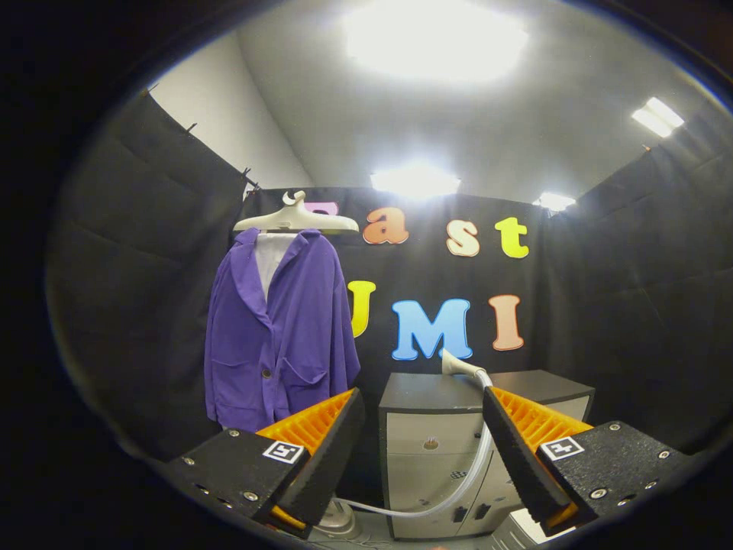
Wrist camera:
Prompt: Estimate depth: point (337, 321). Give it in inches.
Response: approx. 22 inches

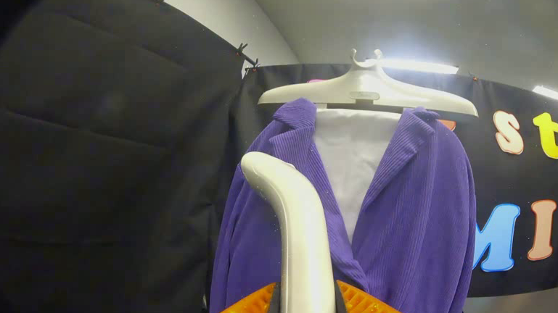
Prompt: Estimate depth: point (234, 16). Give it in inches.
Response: approx. 71 inches

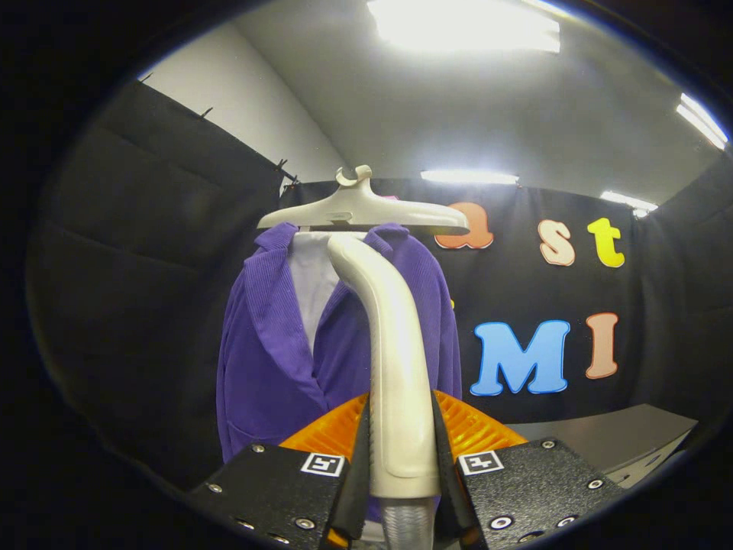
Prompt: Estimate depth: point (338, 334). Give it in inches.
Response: approx. 12 inches

